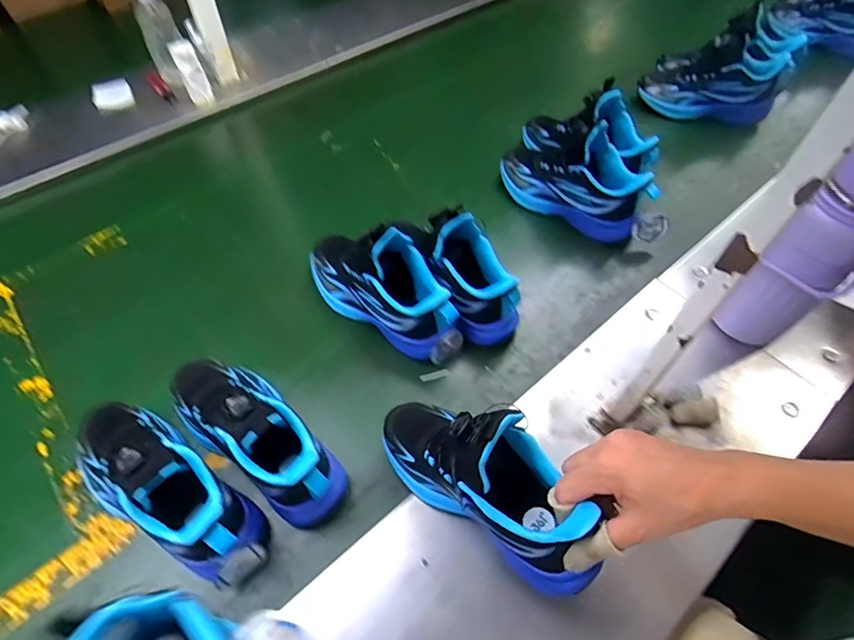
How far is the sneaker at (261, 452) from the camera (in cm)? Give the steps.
Opposite edges: (182, 365), (338, 509)
Physical size across the line of sight ~ 21.8 cm
Size in pixels = sqrt((338 - 182)**2 + (509 - 365)**2) = 212 px
Focal length ~ 480 px
Depth = focal length * physical size / size in pixels = 480 * 21.8 / 212 = 49.4 cm
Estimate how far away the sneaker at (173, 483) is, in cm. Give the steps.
Opposite edges: (86, 416), (250, 572)
Physical size across the line of sight ~ 21.9 cm
Size in pixels = sqrt((250 - 86)**2 + (572 - 416)**2) = 226 px
Depth = focal length * physical size / size in pixels = 480 * 21.9 / 226 = 46.5 cm
